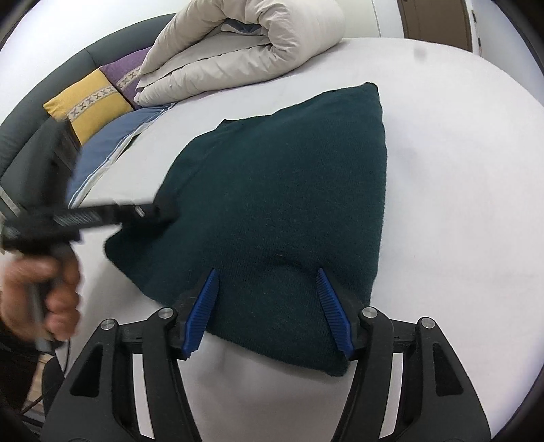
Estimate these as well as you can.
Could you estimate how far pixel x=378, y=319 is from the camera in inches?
around 2.8 inches

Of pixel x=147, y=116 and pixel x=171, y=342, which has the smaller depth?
pixel x=171, y=342

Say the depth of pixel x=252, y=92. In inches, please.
around 15.8 inches

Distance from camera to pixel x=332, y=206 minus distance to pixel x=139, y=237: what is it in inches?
around -1.8 inches

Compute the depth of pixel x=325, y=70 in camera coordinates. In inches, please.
around 14.6 inches

